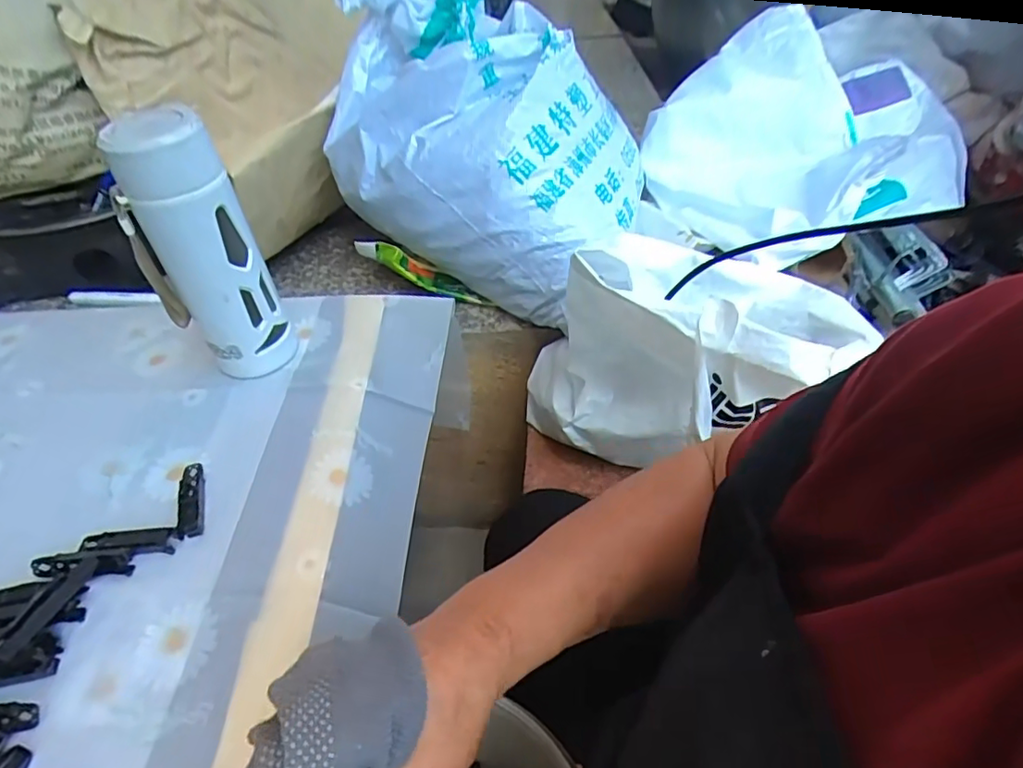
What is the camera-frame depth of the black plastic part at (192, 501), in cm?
42.2
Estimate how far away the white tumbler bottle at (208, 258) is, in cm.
45.8
